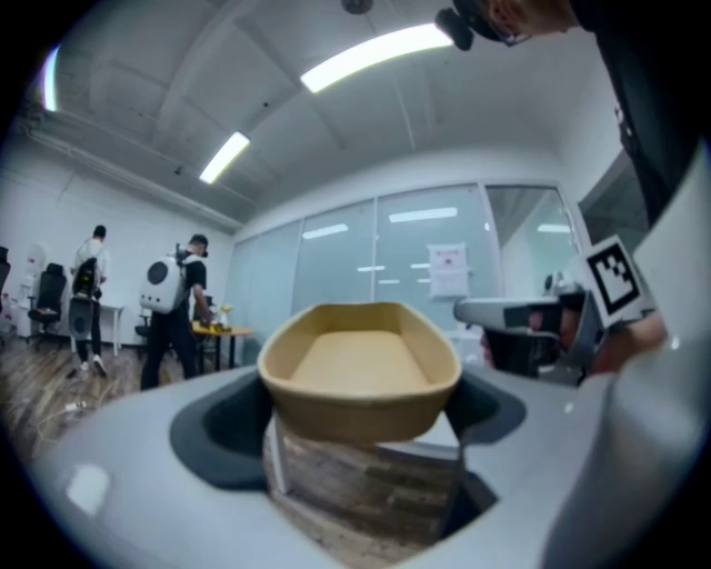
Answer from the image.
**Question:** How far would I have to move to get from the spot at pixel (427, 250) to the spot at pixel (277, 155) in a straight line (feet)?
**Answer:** 9.1 feet.

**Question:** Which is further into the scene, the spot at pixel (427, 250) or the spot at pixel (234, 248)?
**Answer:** The spot at pixel (234, 248).

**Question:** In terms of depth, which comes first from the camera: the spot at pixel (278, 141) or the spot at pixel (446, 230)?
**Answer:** The spot at pixel (446, 230).

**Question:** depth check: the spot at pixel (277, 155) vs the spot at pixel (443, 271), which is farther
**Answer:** The spot at pixel (277, 155).

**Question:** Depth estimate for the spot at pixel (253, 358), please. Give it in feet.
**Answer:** 7.0 feet.

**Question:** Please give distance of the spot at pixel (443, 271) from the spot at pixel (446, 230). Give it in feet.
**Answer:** 1.2 feet.

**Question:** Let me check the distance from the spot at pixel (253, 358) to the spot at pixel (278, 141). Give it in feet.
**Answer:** 10.8 feet.

